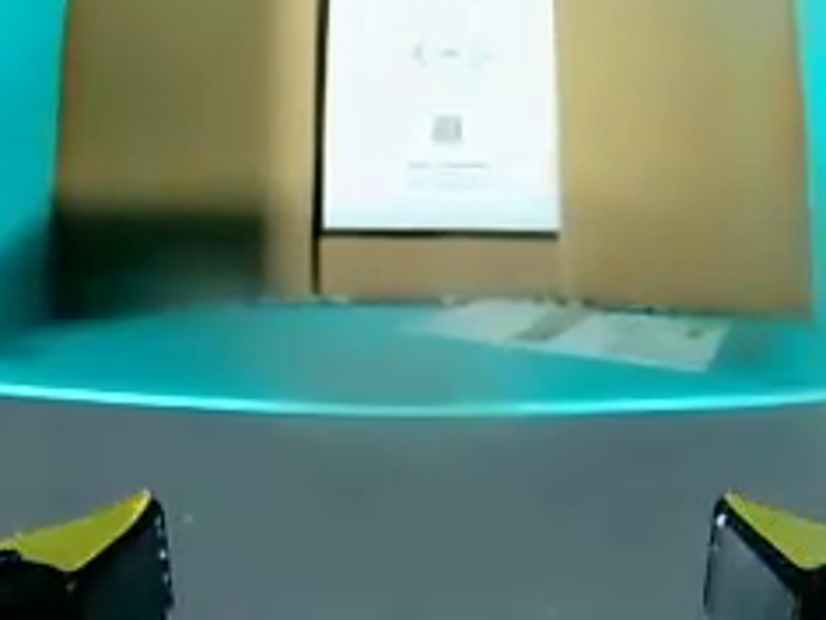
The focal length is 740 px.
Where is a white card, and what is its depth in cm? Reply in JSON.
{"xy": [435, 15], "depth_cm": 34.4}
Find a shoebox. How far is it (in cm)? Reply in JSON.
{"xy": [516, 89], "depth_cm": 34.5}
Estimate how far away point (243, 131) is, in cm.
34.2
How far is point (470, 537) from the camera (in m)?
0.351
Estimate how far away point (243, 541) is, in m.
0.350
